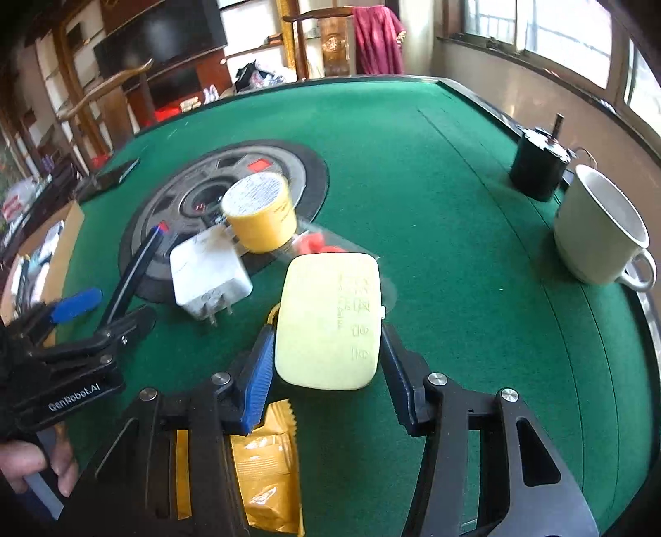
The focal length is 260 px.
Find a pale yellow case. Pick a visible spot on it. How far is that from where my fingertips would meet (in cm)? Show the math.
Where the fingertips would meet: pixel (328, 340), depth ~ 12.9 cm
Pale yellow case: pixel (331, 312), depth ~ 10.5 cm
Forward = object depth - fingertip depth = 10.5 - 12.9 = -2.4 cm
Right of the fingertips ~ 0.1 cm
Down from the fingertips ~ -1.9 cm
Straight-line distance = sqrt(forward**2 + right**2 + down**2) = sqrt((-2.4)**2 + 0.1**2 + (-1.9)**2) = 3.1 cm
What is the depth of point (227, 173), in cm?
24.1
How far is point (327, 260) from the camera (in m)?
0.12
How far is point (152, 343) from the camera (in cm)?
13.7
